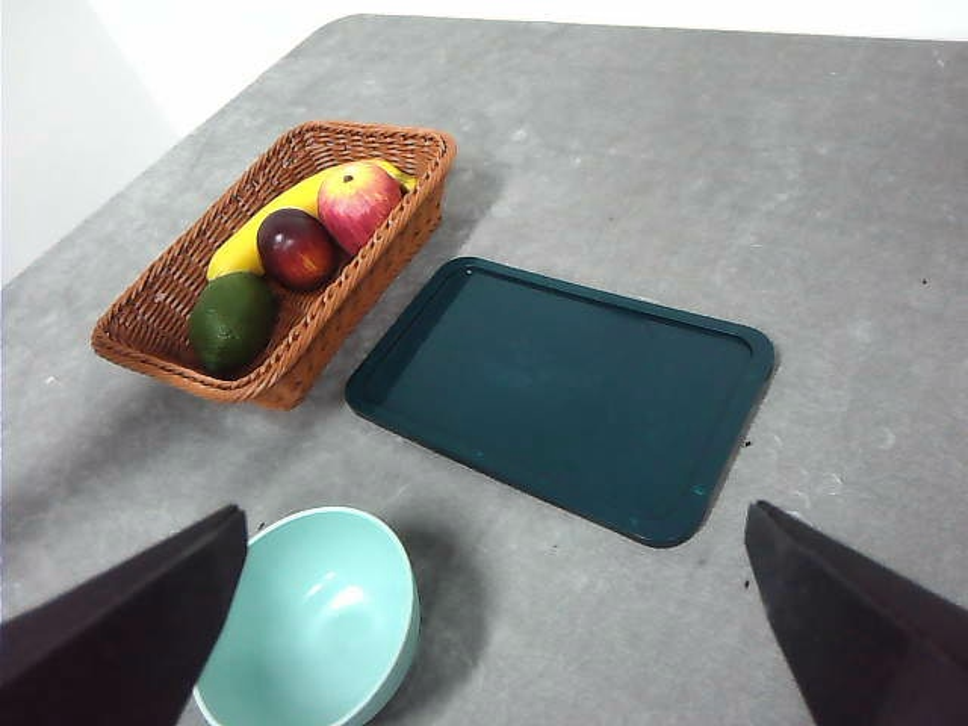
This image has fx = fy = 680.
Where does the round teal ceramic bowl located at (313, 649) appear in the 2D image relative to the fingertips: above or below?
below
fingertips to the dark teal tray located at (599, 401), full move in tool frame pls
right 6.8 cm; down 11.5 cm; forward 30.3 cm
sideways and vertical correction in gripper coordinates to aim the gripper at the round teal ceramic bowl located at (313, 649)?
left 10.3 cm; down 21.9 cm
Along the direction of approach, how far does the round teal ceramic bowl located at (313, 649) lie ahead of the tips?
19.6 cm
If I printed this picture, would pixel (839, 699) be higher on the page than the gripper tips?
no
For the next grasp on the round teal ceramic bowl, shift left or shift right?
left
